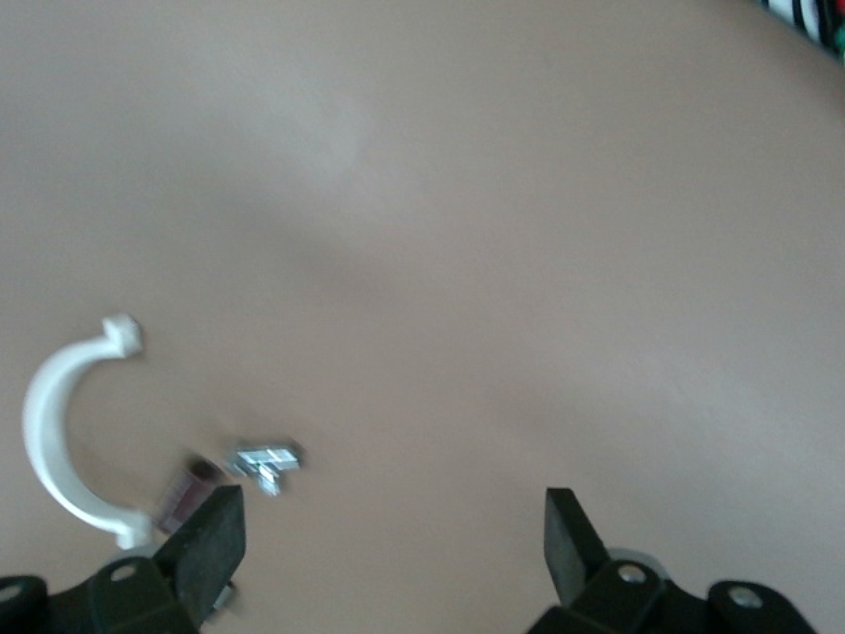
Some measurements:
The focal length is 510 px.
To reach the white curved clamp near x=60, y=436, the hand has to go left.
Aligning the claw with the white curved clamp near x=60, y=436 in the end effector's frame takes 32.2 cm to the left and 6.6 cm down.
